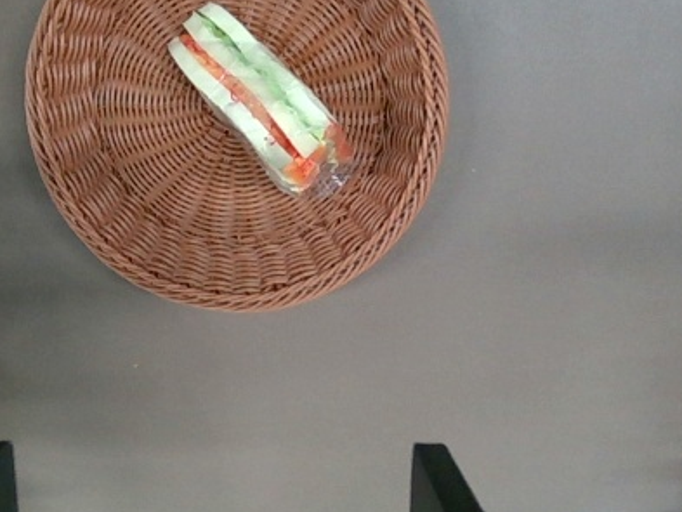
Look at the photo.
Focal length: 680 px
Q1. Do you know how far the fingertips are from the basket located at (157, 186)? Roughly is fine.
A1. 38 cm

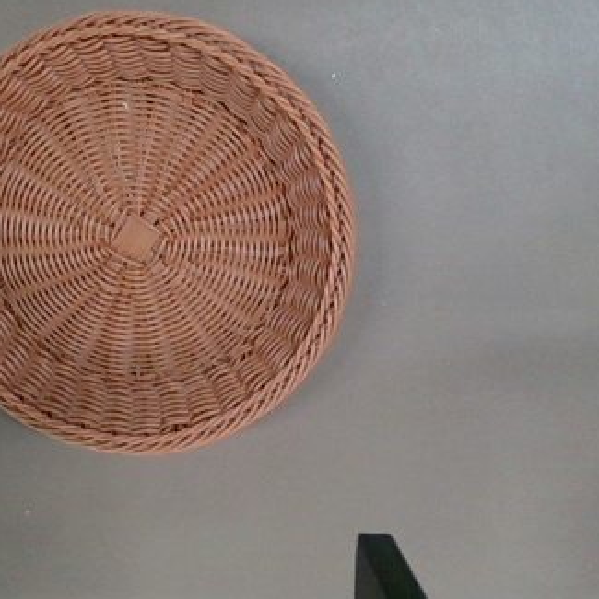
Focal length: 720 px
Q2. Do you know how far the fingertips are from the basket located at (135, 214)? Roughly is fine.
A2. 37 cm

